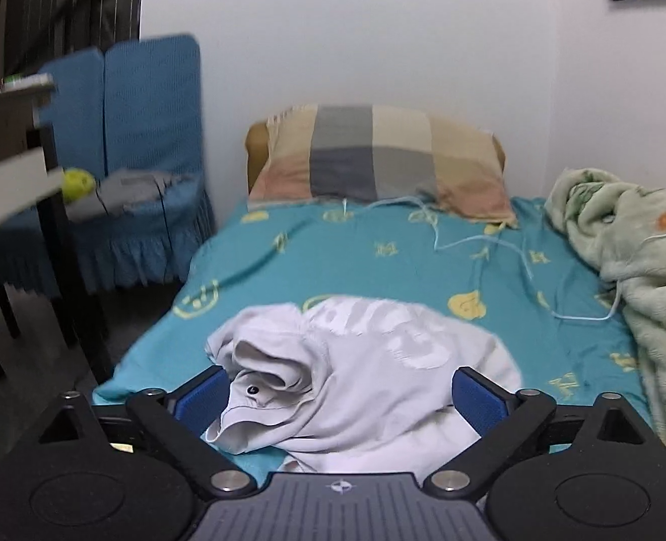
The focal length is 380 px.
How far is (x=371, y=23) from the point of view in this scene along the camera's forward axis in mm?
1054

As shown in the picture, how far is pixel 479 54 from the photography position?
108.7cm

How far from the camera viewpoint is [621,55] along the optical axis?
0.75m

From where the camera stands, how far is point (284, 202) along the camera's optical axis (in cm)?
91.4

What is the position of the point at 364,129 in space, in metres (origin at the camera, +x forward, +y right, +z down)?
(1.012, 0.089, -0.401)

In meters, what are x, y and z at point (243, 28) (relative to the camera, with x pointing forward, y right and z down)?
(1.057, -0.307, -0.823)

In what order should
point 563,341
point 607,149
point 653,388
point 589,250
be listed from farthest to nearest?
point 607,149
point 589,250
point 563,341
point 653,388

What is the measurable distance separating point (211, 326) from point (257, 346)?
0.22 meters

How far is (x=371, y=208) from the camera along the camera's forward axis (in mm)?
896

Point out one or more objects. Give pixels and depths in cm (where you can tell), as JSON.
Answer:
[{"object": "teal sheet", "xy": [389, 263], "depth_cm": 64.3}, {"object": "checked pillow", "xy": [379, 157], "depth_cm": 97.9}, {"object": "crumpled white garment", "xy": [363, 374], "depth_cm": 28.9}, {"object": "white cable", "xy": [530, 268]}, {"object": "blue covered chair", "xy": [137, 157], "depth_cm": 114.3}]

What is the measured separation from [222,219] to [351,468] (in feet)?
4.11

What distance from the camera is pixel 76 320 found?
69.0 cm

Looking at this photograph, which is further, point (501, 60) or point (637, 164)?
point (501, 60)

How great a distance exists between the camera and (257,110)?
118.3cm

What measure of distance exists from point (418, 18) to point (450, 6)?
0.13m

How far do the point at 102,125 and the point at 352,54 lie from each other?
898mm

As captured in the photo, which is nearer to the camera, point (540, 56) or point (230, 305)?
point (230, 305)

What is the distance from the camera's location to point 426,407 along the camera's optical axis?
25.7cm
